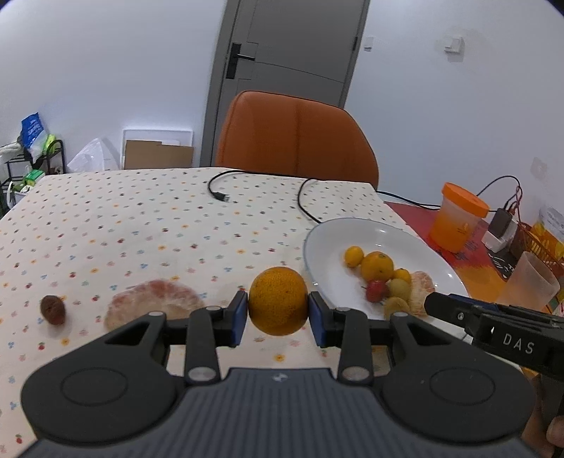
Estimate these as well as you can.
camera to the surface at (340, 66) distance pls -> around 55.1 inches
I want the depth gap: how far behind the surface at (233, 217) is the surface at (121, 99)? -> around 33.7 inches
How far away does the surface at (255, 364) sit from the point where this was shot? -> around 7.0 inches
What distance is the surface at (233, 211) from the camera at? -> around 14.1 inches
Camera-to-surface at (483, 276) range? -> around 14.3 inches
